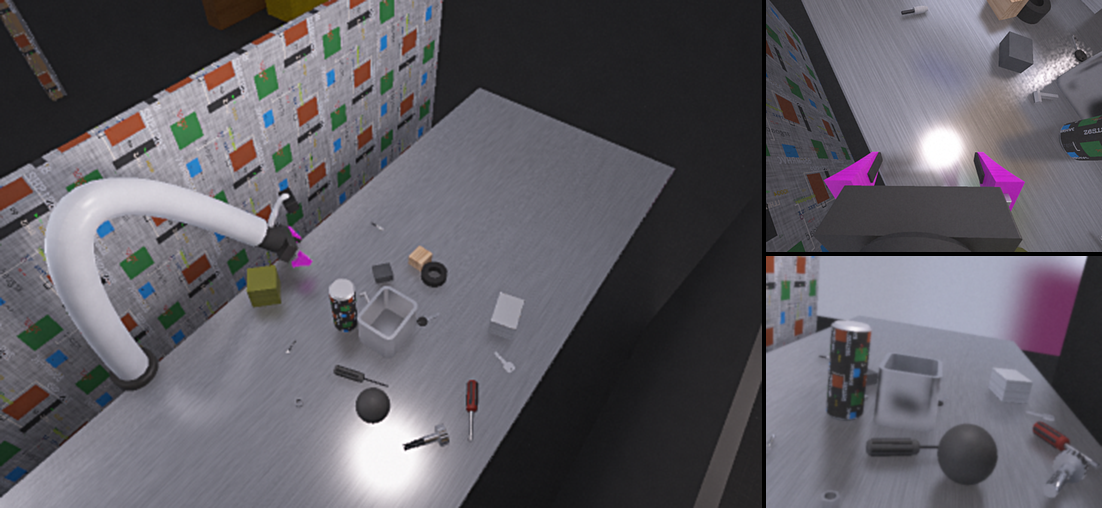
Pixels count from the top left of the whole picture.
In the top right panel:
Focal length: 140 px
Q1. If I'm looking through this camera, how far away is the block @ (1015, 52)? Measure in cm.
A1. The camera is 19.3cm from the block @ (1015, 52).

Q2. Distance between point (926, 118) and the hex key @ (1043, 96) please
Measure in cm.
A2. Approximately 17.3cm.

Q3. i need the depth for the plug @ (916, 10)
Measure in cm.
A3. 19.2cm, roughly.

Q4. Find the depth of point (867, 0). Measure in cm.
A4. 18.7cm from the camera.

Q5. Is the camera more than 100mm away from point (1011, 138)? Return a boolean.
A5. True

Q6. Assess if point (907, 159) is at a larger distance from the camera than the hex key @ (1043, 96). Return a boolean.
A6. False

